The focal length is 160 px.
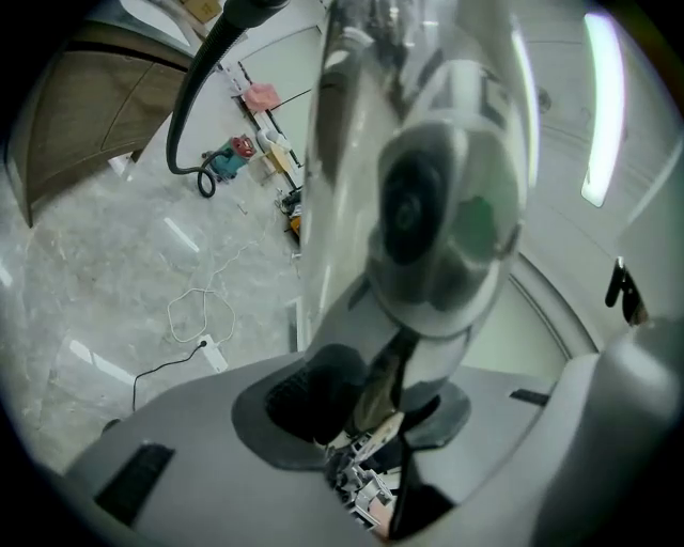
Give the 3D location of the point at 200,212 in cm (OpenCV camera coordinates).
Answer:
(-111.5, -46.7, 95.9)

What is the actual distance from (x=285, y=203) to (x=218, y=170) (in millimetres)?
1590

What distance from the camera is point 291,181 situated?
4173 millimetres

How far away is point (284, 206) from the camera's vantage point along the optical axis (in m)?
2.81

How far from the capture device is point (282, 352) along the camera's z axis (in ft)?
4.20

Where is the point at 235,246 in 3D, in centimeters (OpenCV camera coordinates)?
(-96.7, -23.2, 126.4)

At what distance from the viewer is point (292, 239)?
105.14 inches

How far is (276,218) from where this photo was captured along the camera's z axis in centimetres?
236.2

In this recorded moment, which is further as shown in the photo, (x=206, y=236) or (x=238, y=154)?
(x=238, y=154)

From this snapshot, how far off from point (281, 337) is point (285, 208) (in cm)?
236.3

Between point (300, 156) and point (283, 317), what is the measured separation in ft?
14.34

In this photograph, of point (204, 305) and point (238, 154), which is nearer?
point (204, 305)

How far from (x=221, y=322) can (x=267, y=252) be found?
105.8 cm

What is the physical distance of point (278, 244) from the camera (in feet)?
6.92

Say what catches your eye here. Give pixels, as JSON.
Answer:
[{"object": "shiny wand", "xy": [428, 160]}]

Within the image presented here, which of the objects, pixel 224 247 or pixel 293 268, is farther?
pixel 293 268

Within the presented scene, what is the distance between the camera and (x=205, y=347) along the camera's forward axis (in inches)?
25.53

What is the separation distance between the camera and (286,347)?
1.36 metres
